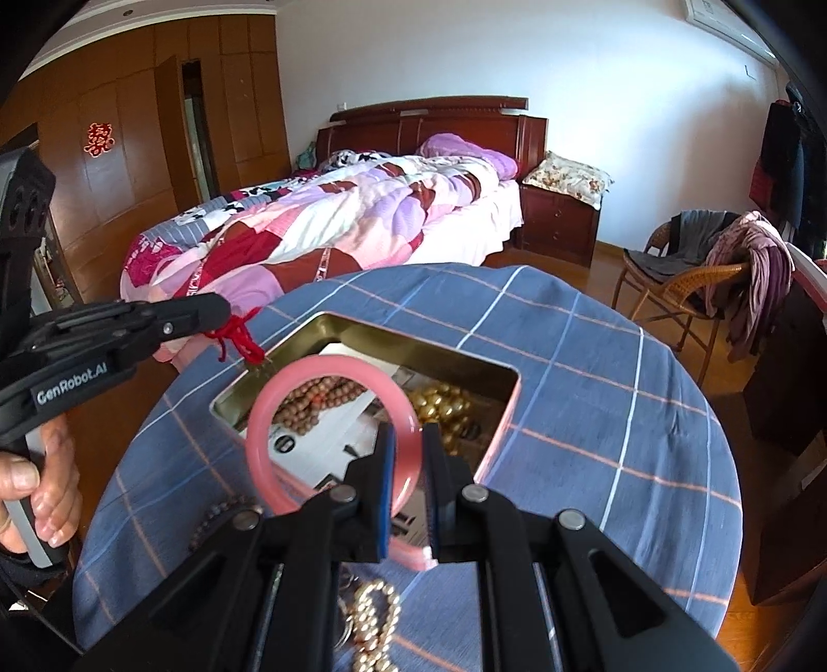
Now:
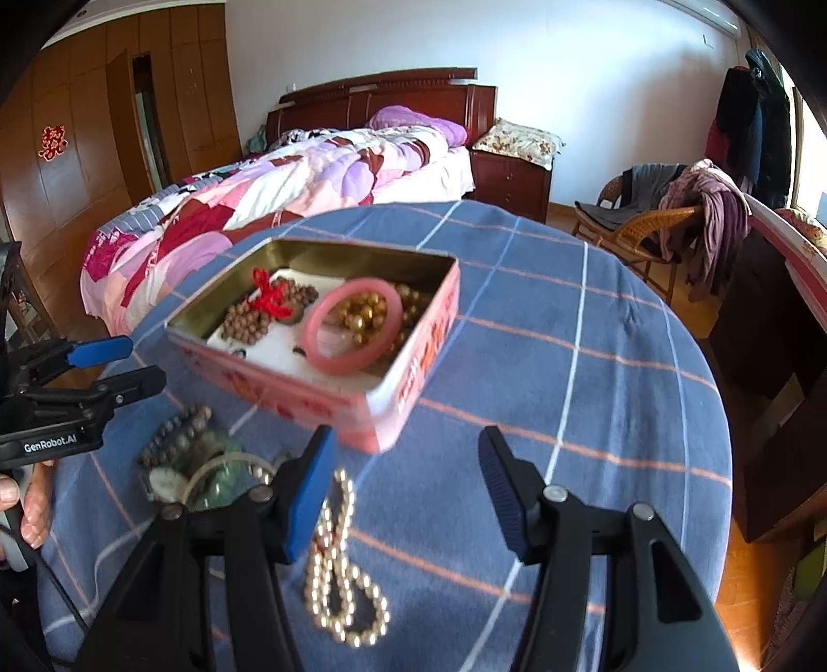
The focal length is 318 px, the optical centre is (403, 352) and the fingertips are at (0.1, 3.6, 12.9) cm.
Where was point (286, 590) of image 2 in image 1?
out of view
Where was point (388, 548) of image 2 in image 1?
[424, 652]
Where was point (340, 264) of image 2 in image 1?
[394, 346]
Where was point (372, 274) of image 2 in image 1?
[427, 365]
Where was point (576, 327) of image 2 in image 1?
[623, 440]
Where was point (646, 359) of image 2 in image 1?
[682, 477]
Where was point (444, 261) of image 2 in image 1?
[506, 373]
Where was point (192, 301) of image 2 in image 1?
[238, 381]
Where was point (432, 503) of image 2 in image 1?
[467, 618]
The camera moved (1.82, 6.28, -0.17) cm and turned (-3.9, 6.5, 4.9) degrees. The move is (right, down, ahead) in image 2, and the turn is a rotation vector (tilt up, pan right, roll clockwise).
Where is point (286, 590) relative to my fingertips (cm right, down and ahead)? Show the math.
Match in image 1: out of view, so can't triangulate
Depth ≈ 11.0 cm
Right of the camera ≈ -5.5 cm
Down from the camera ≈ 11.1 cm
From the fingertips = (right, down, depth) - fingertips = (-5.5, 11.1, 11.0) - (0.1, 3.6, 12.9) = (-5.6, 7.5, -1.9) cm
Would closing now pinch that exact spot? no
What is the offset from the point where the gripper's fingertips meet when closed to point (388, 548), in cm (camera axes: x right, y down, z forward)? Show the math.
Match in image 1: (424, 652)
Lens distortion: too large to triangulate
Depth ≈ 12.9 cm
Right of the camera ≈ -0.7 cm
Down from the camera ≈ 9.2 cm
From the fingertips = (right, down, depth) - fingertips = (-0.7, 9.2, 12.9) - (0.1, 3.6, 12.9) = (-0.8, 5.6, 0.0) cm
Would closing now pinch that exact spot? no
